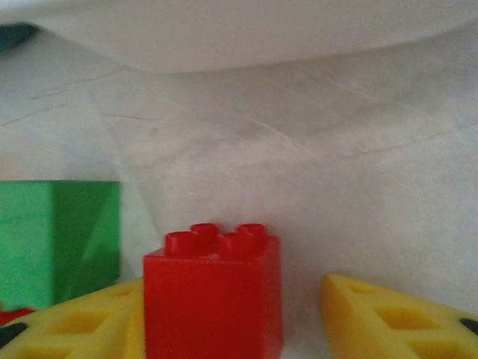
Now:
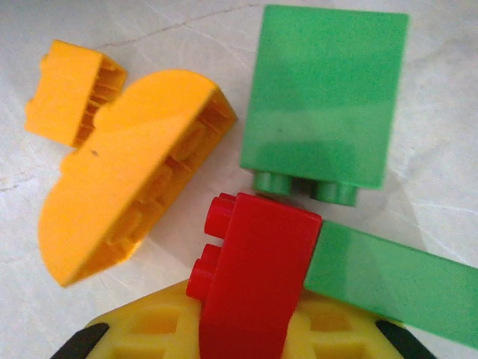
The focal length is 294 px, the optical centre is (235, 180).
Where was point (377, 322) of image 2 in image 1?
on the gripper
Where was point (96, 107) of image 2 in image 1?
out of view
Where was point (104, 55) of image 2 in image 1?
out of view
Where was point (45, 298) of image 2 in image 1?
out of view
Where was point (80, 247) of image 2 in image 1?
out of view
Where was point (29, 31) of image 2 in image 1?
out of view
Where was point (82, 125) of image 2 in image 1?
out of view
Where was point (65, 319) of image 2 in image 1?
out of view
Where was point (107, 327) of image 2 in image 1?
on the gripper
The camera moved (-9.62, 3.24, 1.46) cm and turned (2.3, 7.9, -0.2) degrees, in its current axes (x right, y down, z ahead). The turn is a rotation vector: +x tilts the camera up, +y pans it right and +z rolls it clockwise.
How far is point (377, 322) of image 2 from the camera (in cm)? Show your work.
Match in image 1: it moves with the camera, so can't triangulate
Depth: about 6.2 cm
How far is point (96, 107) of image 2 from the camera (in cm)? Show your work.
Match in image 1: out of view, so can't triangulate
Depth: about 9.7 cm
